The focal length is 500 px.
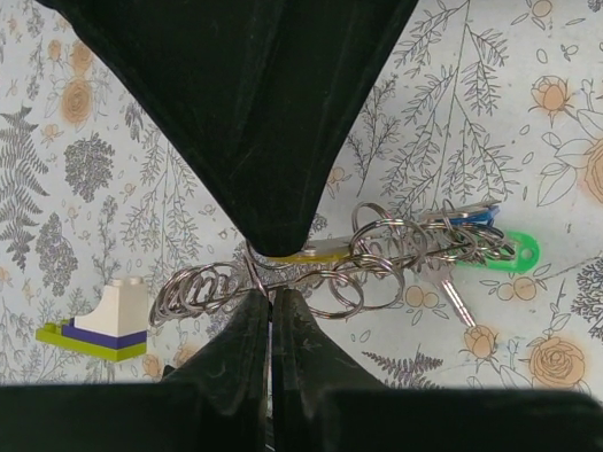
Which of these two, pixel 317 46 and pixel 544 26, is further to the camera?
pixel 544 26

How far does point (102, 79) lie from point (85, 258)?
155 millimetres

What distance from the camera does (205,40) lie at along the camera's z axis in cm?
9.8

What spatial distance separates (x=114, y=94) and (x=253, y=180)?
1.115ft

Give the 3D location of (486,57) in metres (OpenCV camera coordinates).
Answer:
(0.104, -0.095, 0.282)

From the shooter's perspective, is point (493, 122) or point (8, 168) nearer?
point (493, 122)

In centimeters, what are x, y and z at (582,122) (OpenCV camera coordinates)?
(14.6, -5.4, 26.1)

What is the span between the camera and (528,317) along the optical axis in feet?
0.89

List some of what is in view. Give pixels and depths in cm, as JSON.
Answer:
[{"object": "blue key", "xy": [477, 218], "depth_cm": 28.0}, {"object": "green key", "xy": [511, 252], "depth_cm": 26.7}, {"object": "bare silver key", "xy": [454, 297], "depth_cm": 28.7}]

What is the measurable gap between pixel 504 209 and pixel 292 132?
20.0 centimetres

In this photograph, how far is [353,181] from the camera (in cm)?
31.7

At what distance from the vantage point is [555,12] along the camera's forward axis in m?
0.27

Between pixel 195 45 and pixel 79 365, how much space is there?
1.339ft

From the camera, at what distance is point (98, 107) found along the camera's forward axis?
16.42 inches

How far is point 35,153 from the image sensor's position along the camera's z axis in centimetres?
45.5

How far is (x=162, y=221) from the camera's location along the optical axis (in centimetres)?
38.6

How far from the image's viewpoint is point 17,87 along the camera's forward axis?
46.6 cm

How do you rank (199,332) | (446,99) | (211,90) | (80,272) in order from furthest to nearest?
(80,272) > (199,332) > (446,99) > (211,90)
